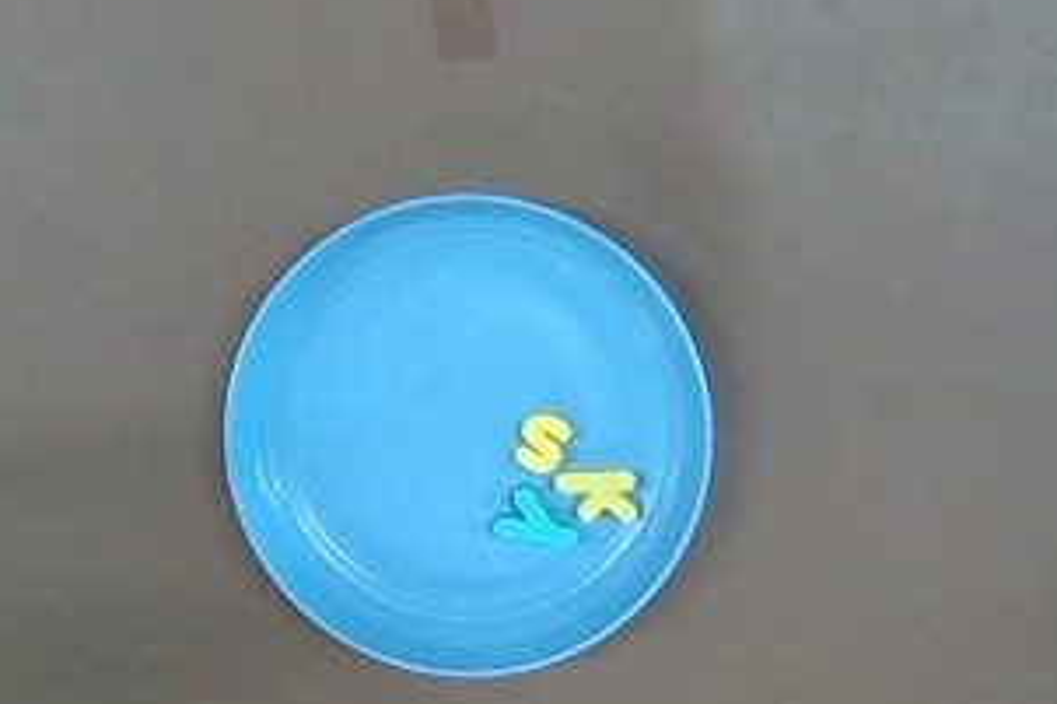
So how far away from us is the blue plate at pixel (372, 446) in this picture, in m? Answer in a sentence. The range from the camera to the blue plate at pixel (372, 446) is 0.566 m.
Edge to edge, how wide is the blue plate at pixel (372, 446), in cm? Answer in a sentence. The blue plate at pixel (372, 446) has a width of 19.8 cm.
